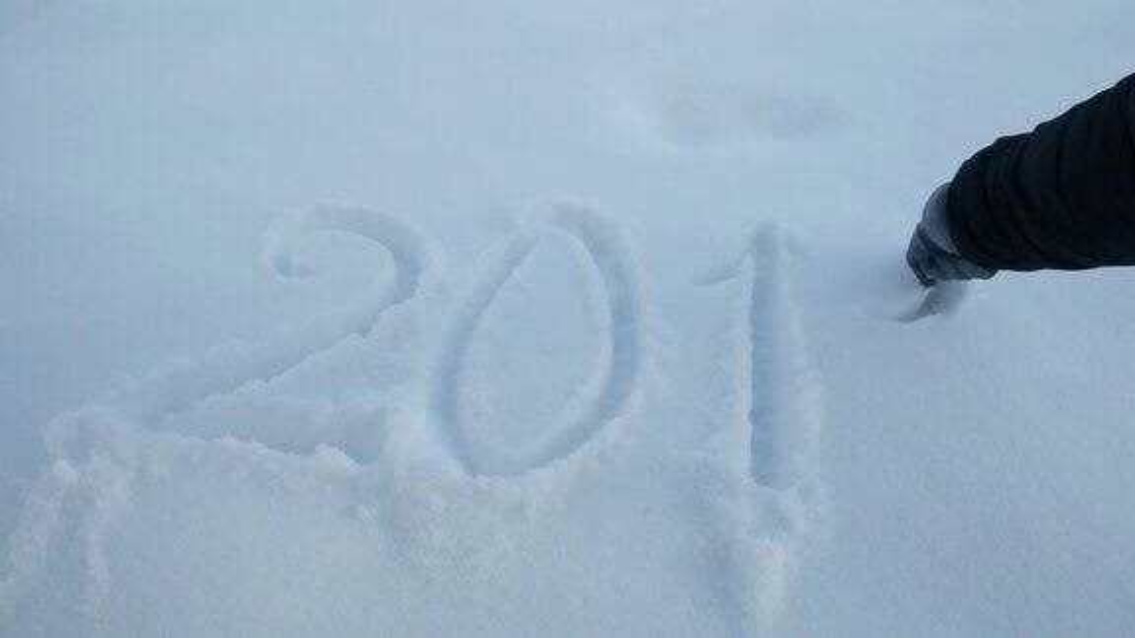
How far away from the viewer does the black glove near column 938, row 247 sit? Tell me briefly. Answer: Along the camera's viewing axis, the black glove near column 938, row 247 is 1.414 m out.
